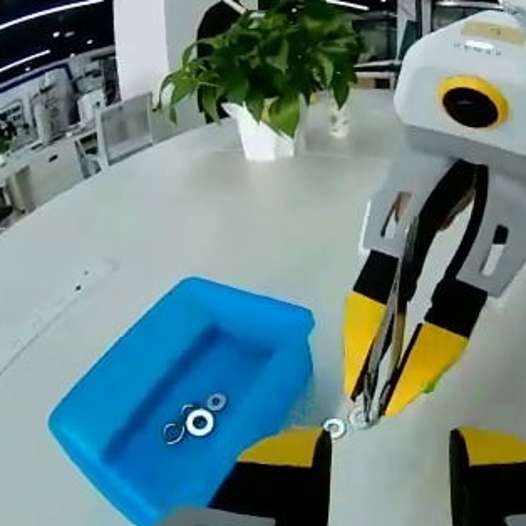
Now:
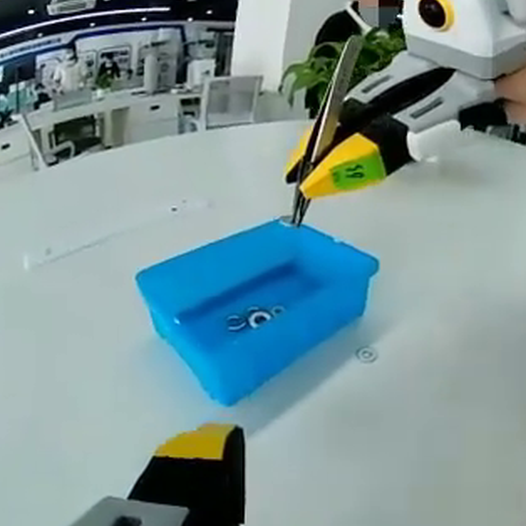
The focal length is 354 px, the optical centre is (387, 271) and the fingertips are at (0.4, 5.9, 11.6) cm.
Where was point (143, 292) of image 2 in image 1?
[60, 440]
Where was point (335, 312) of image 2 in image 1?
[282, 393]
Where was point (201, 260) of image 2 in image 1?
[114, 365]
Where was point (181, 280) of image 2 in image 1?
[99, 402]
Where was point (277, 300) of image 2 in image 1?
[213, 386]
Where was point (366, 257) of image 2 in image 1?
[296, 309]
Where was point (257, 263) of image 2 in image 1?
[177, 343]
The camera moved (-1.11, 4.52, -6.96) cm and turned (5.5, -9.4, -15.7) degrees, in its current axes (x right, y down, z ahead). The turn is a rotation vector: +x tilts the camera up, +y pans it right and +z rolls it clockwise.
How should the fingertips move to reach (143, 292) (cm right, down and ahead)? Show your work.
Match in image 1: (60, 440)
Lens distortion: too large to triangulate
Depth ≈ 20.6 cm
Right of the camera ≈ -17.2 cm
Down from the camera ≈ 1.5 cm
From the fingertips = (right, down, depth) - fingertips = (-17.2, 1.5, 20.6) - (0.4, 5.9, 11.6) = (-17.6, -4.4, 9.0) cm
Between the fingers? no
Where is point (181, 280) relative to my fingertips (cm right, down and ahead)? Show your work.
Match in image 1: (99, 402)
Lens distortion: too large to triangulate
Depth ≈ 25.7 cm
Right of the camera ≈ -16.9 cm
Down from the camera ≈ 0.8 cm
From the fingertips = (right, down, depth) - fingertips = (-16.9, 0.8, 25.7) - (0.4, 5.9, 11.6) = (-17.3, -5.1, 14.1) cm
Between the fingers? no
